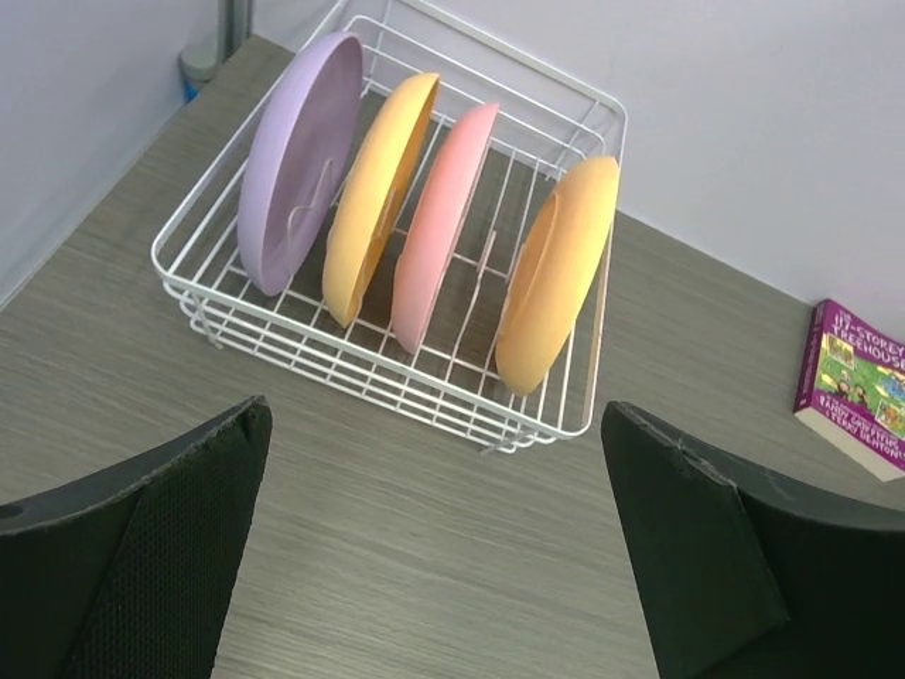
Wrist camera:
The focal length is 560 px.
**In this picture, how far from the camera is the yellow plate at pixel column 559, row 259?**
353mm

